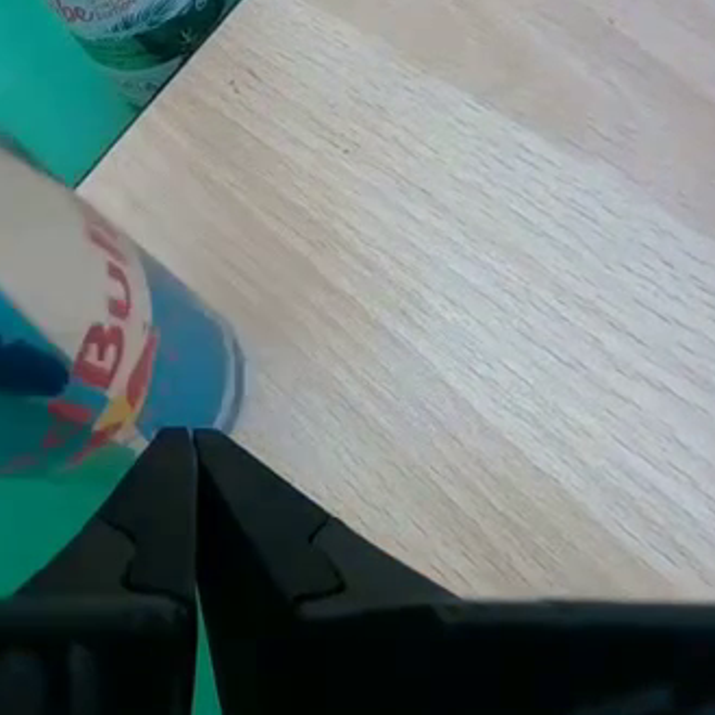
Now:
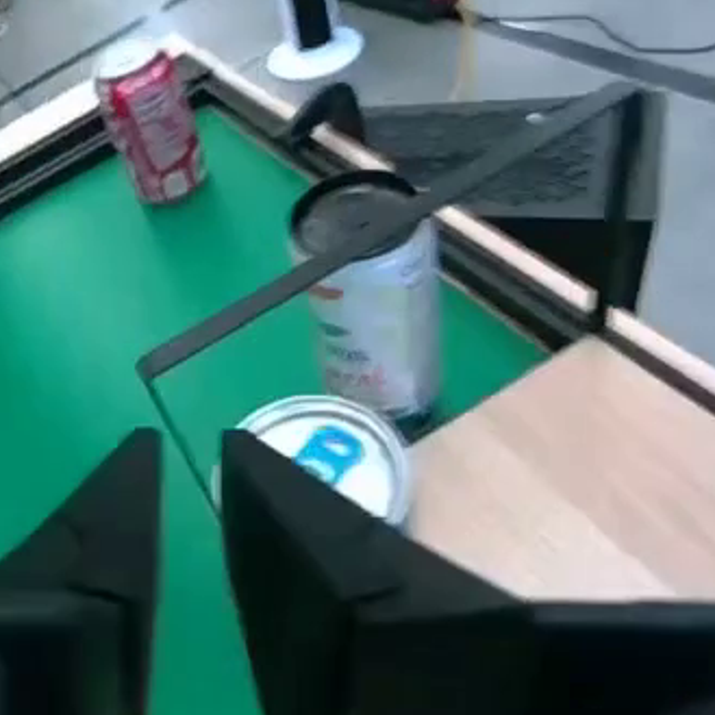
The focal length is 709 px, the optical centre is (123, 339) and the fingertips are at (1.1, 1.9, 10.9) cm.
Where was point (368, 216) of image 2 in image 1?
out of view
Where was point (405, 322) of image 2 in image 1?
out of view
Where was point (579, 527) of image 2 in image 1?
[443, 102]
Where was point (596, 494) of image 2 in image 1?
[460, 33]
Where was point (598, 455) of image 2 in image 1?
out of view
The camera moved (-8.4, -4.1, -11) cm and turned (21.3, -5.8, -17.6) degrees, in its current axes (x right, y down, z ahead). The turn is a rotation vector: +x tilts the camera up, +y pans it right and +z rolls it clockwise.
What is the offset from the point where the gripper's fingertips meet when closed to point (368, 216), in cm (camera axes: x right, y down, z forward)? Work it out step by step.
Match in image 1: out of view, so can't triangulate
Estimated depth ≈ 28.2 cm
Right of the camera = (x - centre x) × depth / focal length = (368 - 123) × 28.2 / 709 = 9.7 cm
Down from the camera = (y - centre y) × depth / focal length = (216 - 339) × 28.2 / 709 = -4.9 cm
From the fingertips = (right, down, depth) - fingertips = (9.7, -4.9, 28.2) - (1.1, 1.9, 10.9) = (8.6, -6.8, 17.3) cm
Would closing now pinch that exact spot? no
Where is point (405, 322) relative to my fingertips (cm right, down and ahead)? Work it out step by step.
Match in image 1: out of view, so can't triangulate
Estimated depth ≈ 29.7 cm
Right of the camera = (x - centre x) × depth / focal length = (405 - 123) × 29.7 / 709 = 11.8 cm
Down from the camera = (y - centre y) × depth / focal length = (322 - 339) × 29.7 / 709 = -0.7 cm
From the fingertips = (right, down, depth) - fingertips = (11.8, -0.7, 29.7) - (1.1, 1.9, 10.9) = (10.7, -2.6, 18.8) cm
Would closing now pinch that exact spot? no
